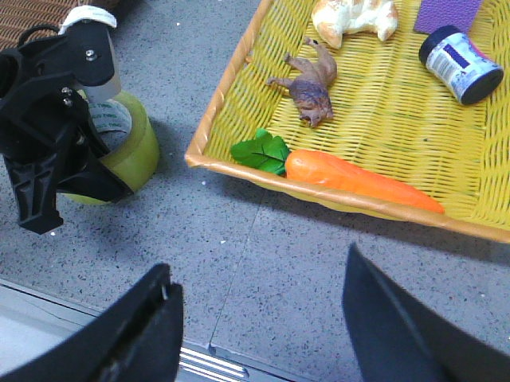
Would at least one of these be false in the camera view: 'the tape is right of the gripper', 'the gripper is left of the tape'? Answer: yes
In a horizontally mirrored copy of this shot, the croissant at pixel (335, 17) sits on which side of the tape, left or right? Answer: left
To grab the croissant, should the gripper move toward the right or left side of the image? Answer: right
